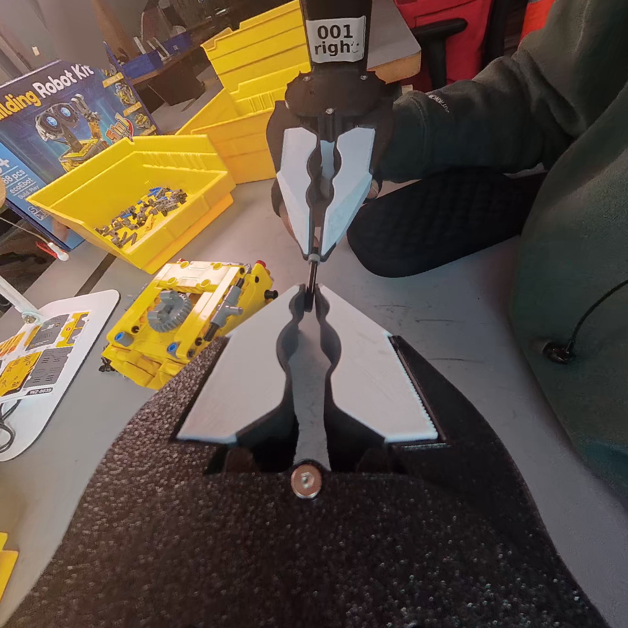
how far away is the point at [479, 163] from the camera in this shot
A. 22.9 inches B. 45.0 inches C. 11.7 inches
C.
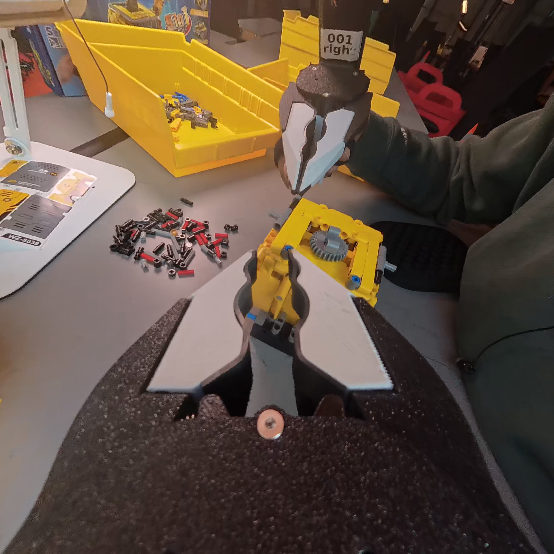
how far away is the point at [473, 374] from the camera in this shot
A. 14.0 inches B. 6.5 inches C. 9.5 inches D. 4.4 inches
C.
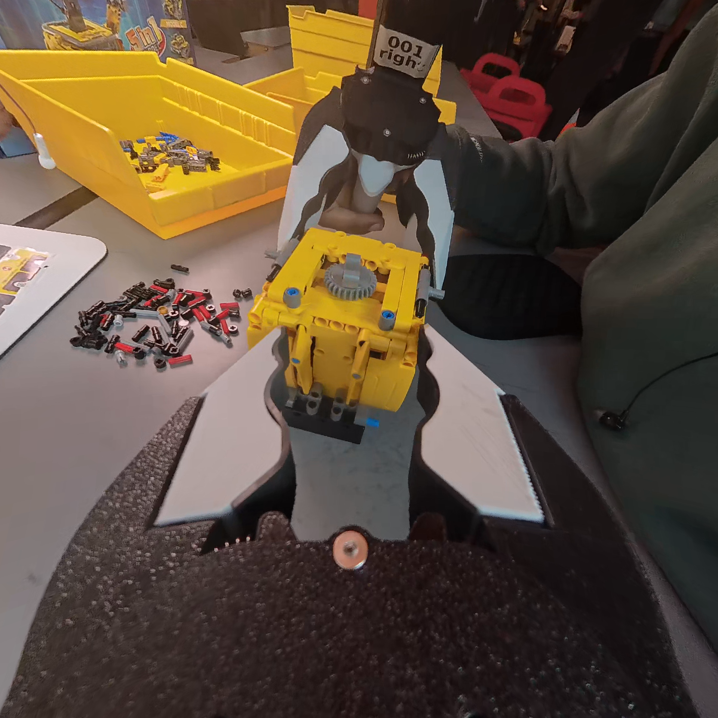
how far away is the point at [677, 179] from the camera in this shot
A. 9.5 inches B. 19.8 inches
A.
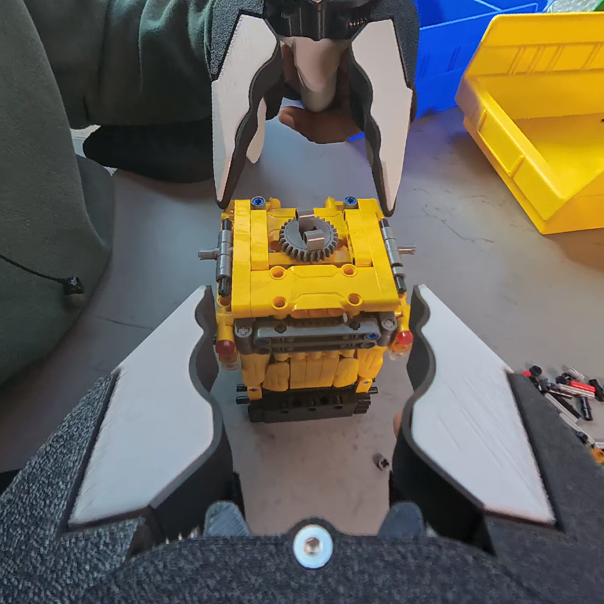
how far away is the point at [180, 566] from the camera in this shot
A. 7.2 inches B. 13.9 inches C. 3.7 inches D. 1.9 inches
D.
